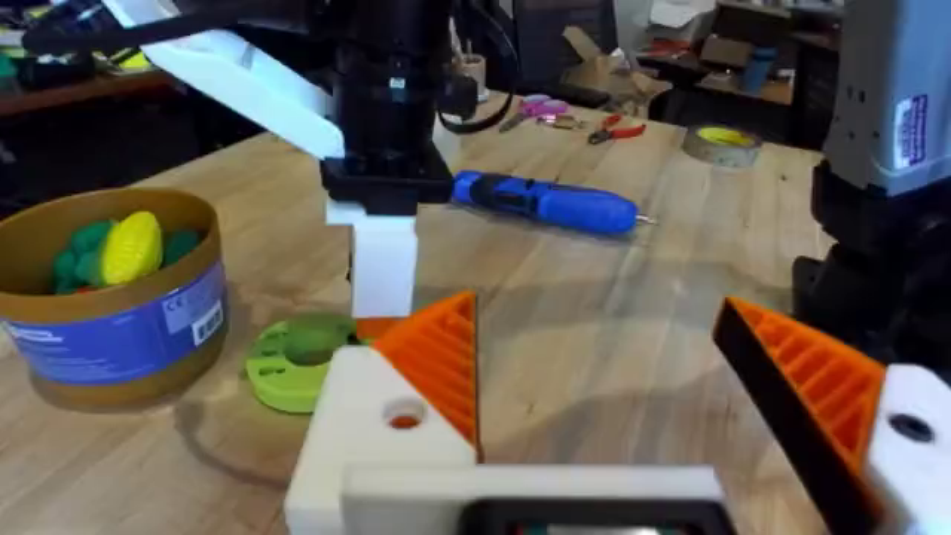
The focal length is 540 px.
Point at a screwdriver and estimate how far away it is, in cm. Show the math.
Pixel: (543, 201)
Edge pixels: (542, 221), (549, 182)
Size in the image = √((549 − 542)² + (221 − 182)²) = 40 px
Physical size ≈ 4.3 cm
Depth = focal length × physical size / size in the image = 540 × 4.3 / 40 = 58.0 cm
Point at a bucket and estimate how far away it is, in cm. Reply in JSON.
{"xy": [110, 303], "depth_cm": 30.2}
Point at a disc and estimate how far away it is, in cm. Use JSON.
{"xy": [297, 357], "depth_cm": 39.4}
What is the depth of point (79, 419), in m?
0.345
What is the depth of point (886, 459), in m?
0.138
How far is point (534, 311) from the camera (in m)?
0.464
